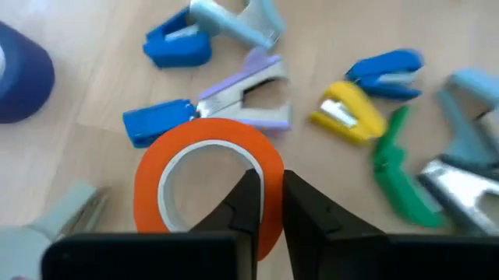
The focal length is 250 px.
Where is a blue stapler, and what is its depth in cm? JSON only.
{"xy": [382, 73], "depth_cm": 14.2}
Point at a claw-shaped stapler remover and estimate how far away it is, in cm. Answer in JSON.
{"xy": [348, 116], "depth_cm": 14.0}
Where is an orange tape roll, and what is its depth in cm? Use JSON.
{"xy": [203, 132], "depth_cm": 10.3}
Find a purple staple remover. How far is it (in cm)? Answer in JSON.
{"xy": [221, 102], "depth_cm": 14.6}
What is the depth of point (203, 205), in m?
0.150
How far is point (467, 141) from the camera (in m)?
0.142
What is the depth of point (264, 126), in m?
0.142
